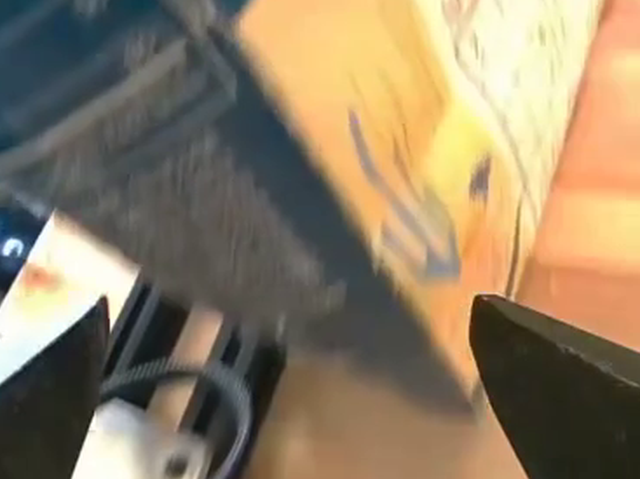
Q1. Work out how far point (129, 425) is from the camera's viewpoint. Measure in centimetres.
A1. Close to 19.3 cm.

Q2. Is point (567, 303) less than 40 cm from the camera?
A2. Yes.

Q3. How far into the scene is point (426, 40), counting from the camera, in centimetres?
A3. About 10.7 cm from the camera.

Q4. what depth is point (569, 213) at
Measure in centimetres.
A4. The camera is 20.7 cm from point (569, 213).

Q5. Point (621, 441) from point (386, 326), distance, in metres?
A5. Estimated: 0.055 m.

